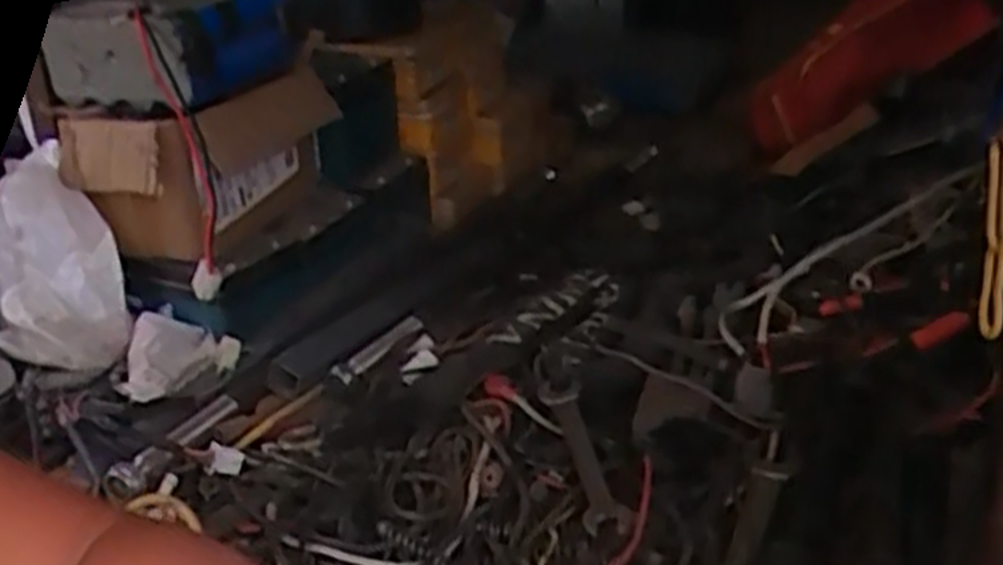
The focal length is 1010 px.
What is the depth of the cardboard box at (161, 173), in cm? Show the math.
Edge pixels: (61, 175), (340, 113)
Actual span ≈ 23.2 cm
Span in pixels = √((340 − 61)² + (175 − 113)²) = 286 px
Distance = focal length × actual span / span in pixels = 1010 × 23.2 / 286 = 81.9 cm
